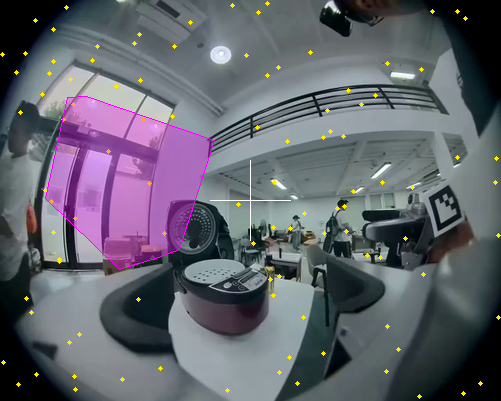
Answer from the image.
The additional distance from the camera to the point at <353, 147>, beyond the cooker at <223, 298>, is 1.65 m.
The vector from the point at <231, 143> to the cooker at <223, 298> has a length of 3.25 m.
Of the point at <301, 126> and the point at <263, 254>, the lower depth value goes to the point at <301, 126>.
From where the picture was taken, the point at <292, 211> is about 6.30 m away.
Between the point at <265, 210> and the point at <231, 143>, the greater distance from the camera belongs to the point at <265, 210>.
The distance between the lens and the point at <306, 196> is 5.78 m.
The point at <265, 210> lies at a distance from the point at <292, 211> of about 1.53 m.
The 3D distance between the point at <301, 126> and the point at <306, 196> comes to 4.55 m.
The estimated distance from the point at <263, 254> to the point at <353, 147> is 4.31 m.
